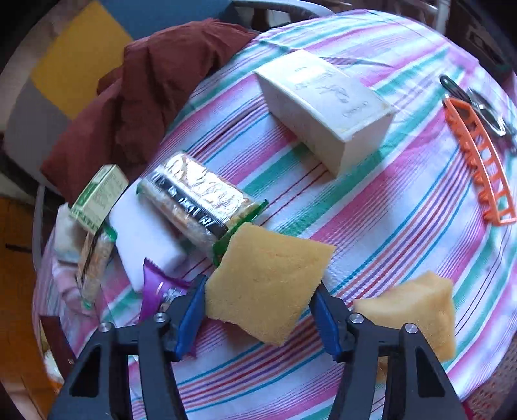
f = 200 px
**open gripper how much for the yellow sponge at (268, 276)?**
My estimate is 0.05m.

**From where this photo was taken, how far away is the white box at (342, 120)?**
The white box at (342, 120) sits about 0.09m away.

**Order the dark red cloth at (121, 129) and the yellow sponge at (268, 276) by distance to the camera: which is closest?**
the yellow sponge

